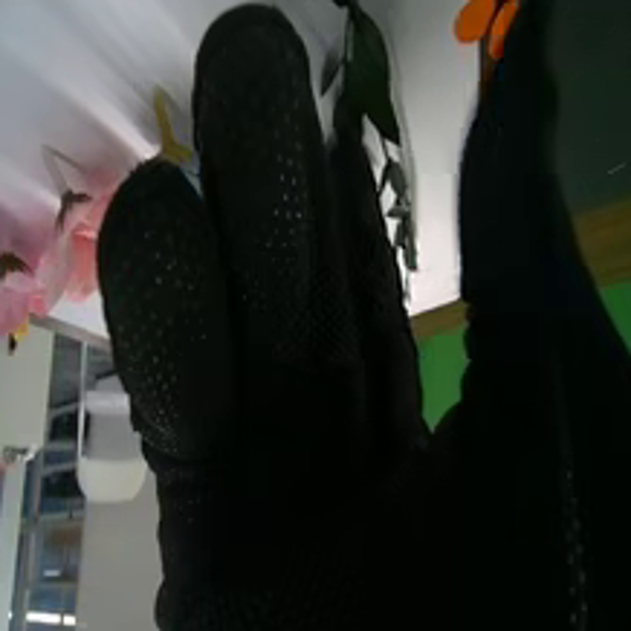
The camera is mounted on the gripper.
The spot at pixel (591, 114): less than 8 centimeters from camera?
No.
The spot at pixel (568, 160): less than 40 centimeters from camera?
Yes.
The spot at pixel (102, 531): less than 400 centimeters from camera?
Yes.
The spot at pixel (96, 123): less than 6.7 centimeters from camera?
No.
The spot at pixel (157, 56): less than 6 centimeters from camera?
No.
